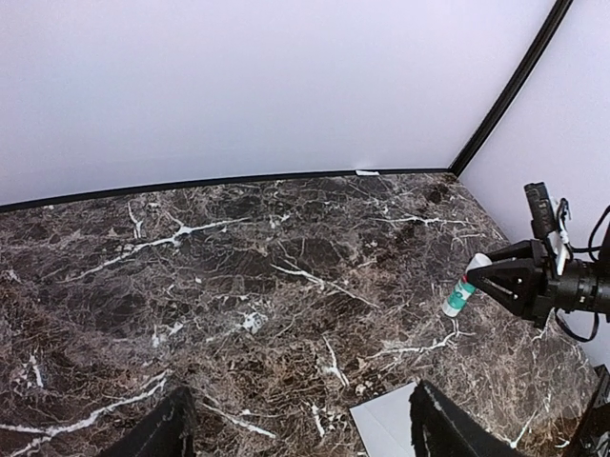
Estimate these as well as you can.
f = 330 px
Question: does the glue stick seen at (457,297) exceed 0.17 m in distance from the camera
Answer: yes

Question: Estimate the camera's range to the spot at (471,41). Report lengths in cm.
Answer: 54.2 cm

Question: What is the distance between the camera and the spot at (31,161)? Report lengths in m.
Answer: 0.357 m

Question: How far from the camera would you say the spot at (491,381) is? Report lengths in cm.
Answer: 42.6 cm

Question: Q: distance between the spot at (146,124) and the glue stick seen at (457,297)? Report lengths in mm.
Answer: 476 mm

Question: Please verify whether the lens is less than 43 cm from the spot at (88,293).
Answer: yes

